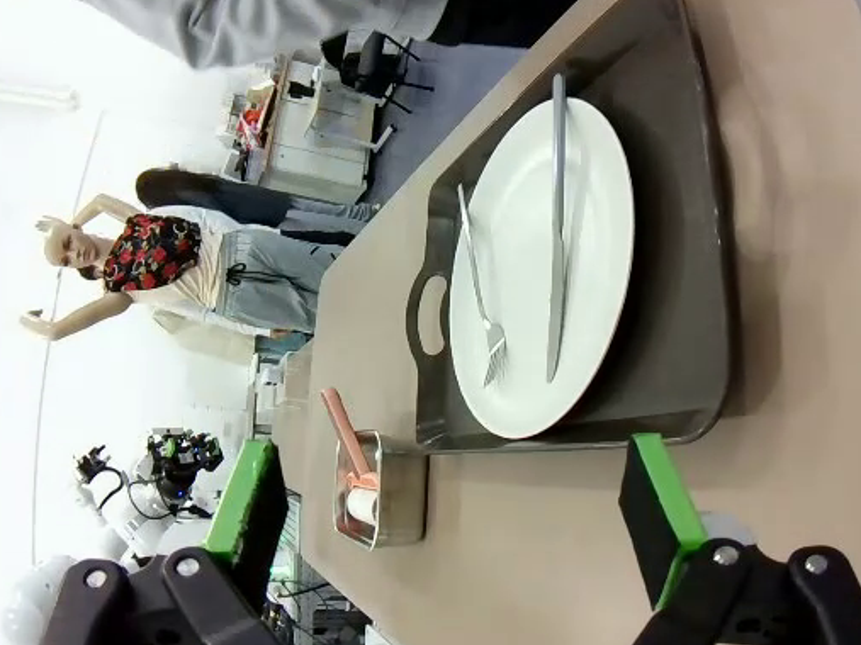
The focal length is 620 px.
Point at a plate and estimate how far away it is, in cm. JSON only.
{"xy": [593, 213], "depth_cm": 39.9}
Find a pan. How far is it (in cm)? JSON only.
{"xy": [381, 498], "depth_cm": 58.0}
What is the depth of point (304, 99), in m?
4.470
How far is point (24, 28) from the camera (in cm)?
377.0
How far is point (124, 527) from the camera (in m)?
1.042
